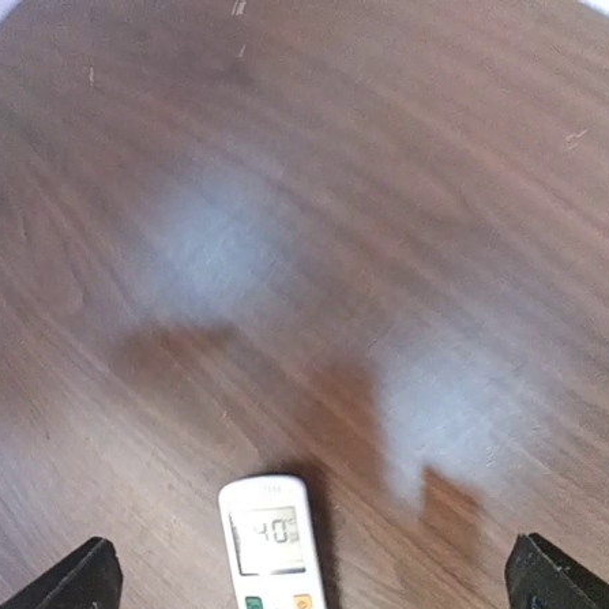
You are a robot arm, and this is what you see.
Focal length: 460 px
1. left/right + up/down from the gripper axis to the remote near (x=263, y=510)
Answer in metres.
It's 0.024 metres left and 0.087 metres down.
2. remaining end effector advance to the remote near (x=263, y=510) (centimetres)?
Around 10.1 centimetres forward.
